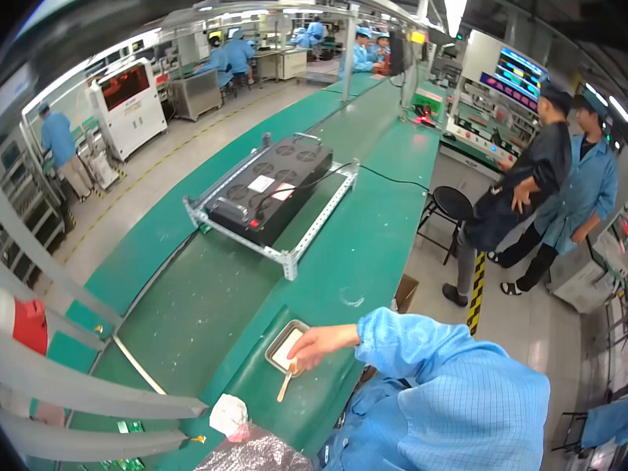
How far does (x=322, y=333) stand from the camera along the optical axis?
396 mm

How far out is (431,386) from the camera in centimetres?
16.3

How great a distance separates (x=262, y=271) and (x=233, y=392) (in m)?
0.388

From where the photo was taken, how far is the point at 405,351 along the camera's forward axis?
33.4 cm

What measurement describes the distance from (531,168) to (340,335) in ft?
3.213

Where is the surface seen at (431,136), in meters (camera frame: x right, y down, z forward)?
(0.810, -0.701, 1.432)

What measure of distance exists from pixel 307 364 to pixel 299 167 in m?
0.633

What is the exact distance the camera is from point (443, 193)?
4.780 feet

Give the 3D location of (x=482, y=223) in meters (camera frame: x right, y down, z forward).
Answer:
(0.897, -0.073, 1.055)

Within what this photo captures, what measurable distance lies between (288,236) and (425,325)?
0.589m

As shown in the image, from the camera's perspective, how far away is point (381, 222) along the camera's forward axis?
887 mm

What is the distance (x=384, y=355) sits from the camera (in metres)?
0.358

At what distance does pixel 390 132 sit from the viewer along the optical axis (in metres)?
1.472

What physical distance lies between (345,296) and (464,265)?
969 millimetres

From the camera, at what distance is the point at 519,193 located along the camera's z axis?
77.8 centimetres

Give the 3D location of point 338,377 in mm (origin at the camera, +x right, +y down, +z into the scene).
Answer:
(62, 367, 542)

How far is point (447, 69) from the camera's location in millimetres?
2194

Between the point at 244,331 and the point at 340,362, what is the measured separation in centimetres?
28.2
